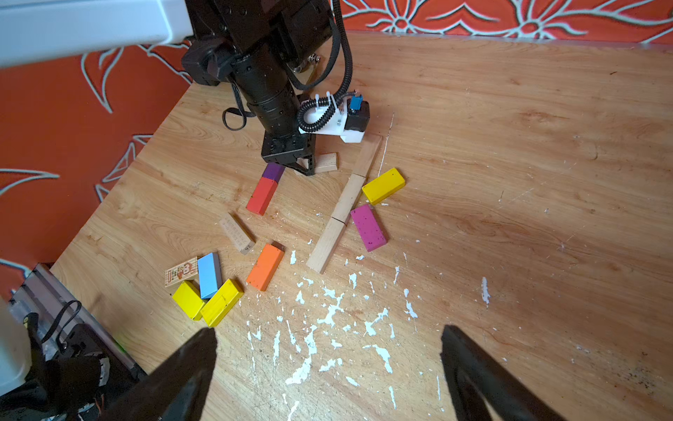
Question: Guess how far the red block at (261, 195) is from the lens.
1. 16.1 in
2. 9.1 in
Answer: 1

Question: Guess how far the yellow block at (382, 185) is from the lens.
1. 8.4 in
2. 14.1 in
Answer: 2

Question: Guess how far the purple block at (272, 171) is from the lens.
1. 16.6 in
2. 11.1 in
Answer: 1

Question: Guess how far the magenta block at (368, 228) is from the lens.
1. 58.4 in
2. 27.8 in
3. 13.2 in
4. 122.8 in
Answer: 3

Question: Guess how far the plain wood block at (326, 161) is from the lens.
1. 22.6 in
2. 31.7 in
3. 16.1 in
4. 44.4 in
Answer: 3

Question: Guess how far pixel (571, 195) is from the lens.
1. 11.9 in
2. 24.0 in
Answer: 1

